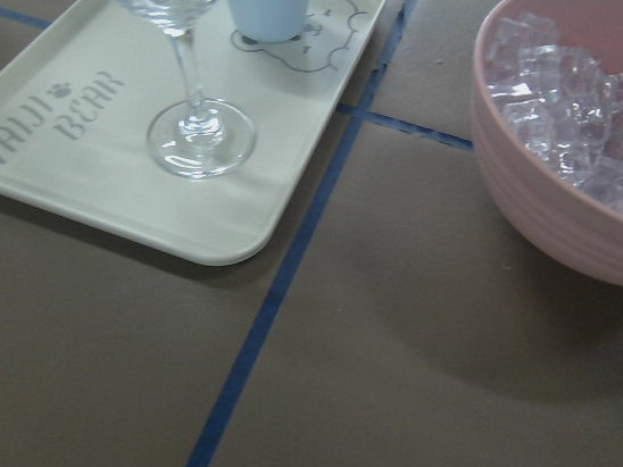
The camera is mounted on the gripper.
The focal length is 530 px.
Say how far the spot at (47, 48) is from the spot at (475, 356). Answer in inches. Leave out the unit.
14.4
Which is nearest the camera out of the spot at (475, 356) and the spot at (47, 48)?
spot at (475, 356)
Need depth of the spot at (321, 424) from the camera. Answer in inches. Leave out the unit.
10.1
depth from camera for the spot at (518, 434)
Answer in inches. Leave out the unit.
10.1
